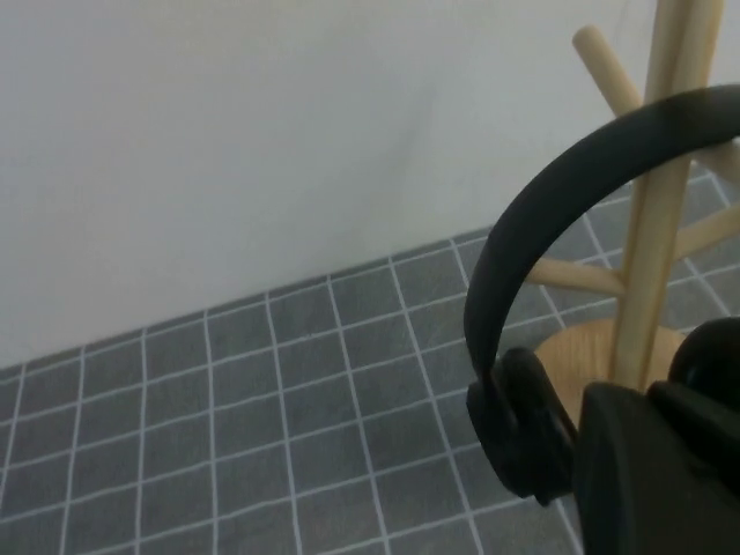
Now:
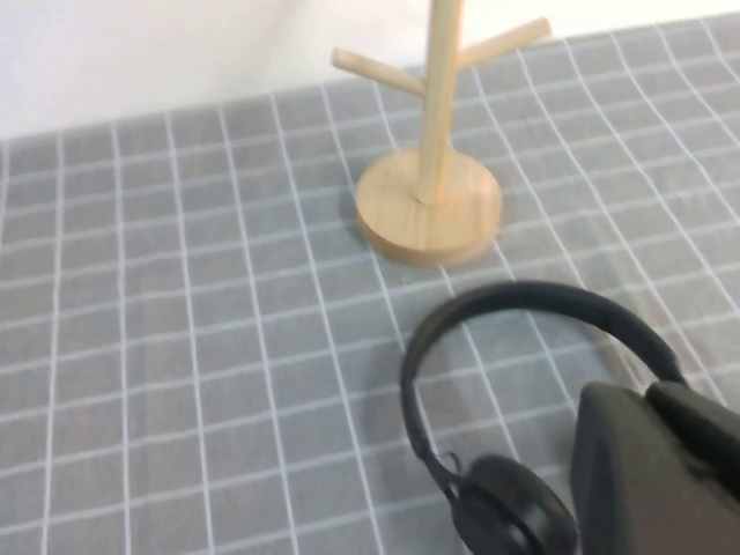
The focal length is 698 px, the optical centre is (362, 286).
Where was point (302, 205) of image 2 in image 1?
[441, 410]
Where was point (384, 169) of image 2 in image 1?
[552, 359]
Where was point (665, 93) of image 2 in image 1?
out of view
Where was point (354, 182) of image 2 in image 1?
hidden
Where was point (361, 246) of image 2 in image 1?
hidden
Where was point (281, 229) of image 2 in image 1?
[418, 454]
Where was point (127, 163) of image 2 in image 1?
[221, 367]
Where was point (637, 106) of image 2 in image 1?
out of view
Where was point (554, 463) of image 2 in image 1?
out of view
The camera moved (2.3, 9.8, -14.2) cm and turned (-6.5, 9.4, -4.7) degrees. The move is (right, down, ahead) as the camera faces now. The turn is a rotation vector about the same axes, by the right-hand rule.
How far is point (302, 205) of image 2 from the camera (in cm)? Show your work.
In image 1: (441, 410)
Lens distortion: small
Corrected for the turn = (441, 410) rotated by (6.5, -9.4, 4.7) degrees = (319, 330)
Parallax in y = 330 - 205 = 125 px
Pixels from centre = 330 - 286 = 44 px
Depth = (focal length * move down - pixels from centre * move ahead) / parallax = (698 * 9.8 - 44 * (-14.2)) / 125 = (6840.4 - (-624.8)) / 125 = 7465.2 / 125 = 59.7 cm
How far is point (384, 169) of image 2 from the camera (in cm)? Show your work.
In image 1: (552, 359)
Lens distortion: small
Corrected for the turn = (552, 359) rotated by (6.5, -9.4, 4.7) degrees = (429, 289)
Parallax in y = 289 - 169 = 120 px
Pixels from centre = 289 - 286 = 3 px
Depth = (focal length * move down - pixels from centre * move ahead) / parallax = (698 * 9.8 - 3 * (-14.2)) / 120 = (6840.4 - (-42.6)) / 120 = 6883 / 120 = 57.4 cm
